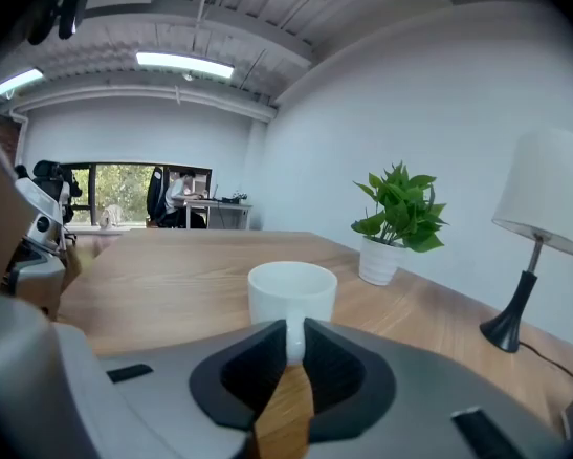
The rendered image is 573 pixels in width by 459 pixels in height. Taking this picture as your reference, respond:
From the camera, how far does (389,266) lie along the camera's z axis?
0.303 m

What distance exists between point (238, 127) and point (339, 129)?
2376 mm

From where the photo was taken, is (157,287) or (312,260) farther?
(312,260)

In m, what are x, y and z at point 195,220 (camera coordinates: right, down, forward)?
(-1.461, -0.156, 2.364)

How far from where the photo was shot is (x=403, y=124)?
0.786 m

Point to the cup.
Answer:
(290,289)

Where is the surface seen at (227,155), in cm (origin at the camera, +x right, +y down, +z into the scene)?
(-115.3, -145.6, 290.0)

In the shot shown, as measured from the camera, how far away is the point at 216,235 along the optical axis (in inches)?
21.29

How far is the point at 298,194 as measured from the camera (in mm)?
1782

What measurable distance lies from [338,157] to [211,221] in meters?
2.563

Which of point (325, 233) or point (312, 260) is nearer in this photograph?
point (312, 260)

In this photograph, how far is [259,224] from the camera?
2.702 meters

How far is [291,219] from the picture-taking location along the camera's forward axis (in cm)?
187.5

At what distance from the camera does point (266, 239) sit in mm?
588

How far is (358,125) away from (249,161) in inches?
87.72

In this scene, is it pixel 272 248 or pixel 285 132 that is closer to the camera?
pixel 272 248

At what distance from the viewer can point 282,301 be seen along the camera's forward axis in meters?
0.106

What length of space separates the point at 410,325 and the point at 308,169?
5.458 feet
